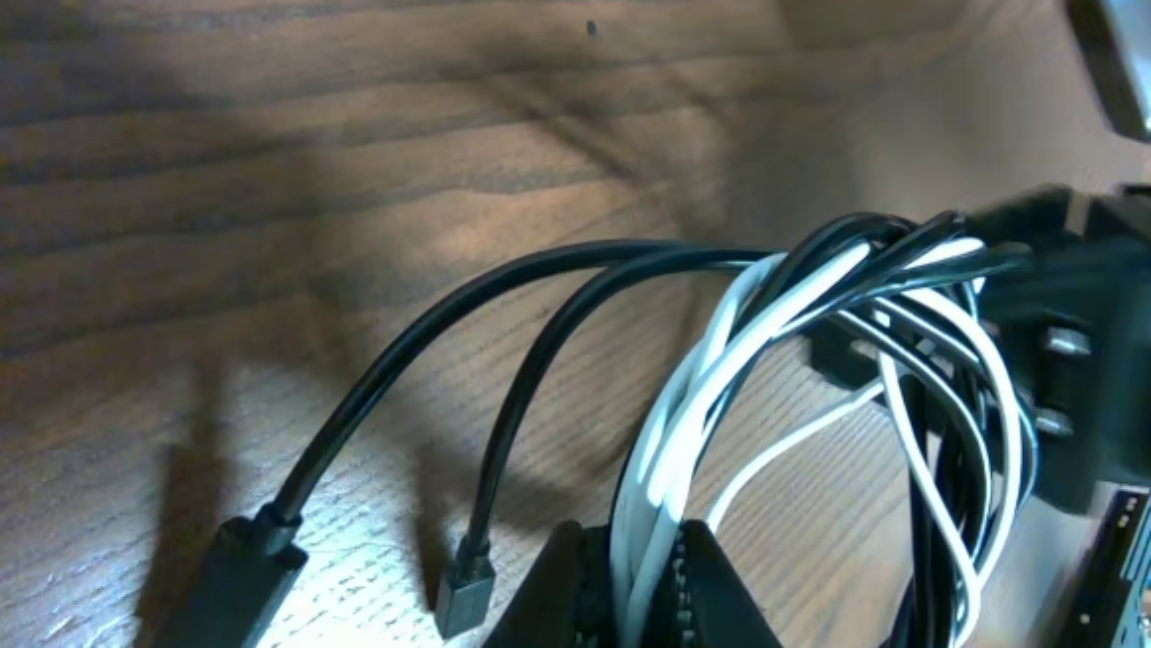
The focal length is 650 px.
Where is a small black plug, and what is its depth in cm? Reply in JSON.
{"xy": [468, 575], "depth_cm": 14.8}
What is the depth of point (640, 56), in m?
0.19
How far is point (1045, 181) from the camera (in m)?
0.42
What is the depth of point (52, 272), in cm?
10.7
